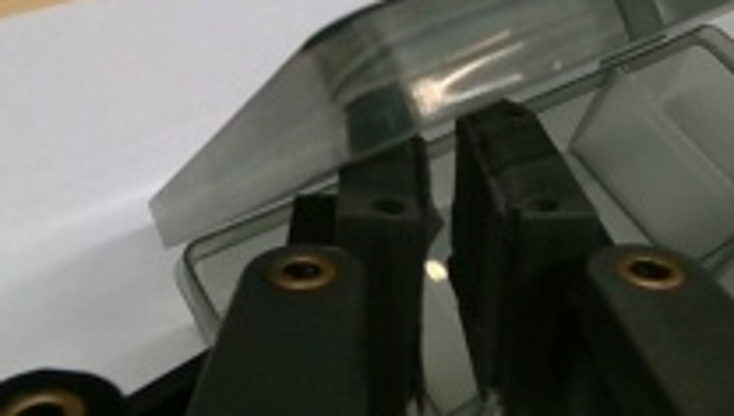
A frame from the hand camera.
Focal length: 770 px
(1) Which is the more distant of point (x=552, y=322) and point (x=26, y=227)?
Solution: point (x=26, y=227)
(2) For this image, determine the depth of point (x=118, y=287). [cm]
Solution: 22.0 centimeters
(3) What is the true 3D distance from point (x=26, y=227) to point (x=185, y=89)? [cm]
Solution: 7.0 centimeters
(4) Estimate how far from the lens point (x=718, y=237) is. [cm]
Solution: 22.5 centimeters
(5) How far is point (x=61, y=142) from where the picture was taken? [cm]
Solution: 24.4 centimeters
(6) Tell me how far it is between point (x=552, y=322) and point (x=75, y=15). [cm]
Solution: 24.7 centimeters
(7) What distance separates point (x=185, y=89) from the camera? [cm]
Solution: 26.2 centimeters
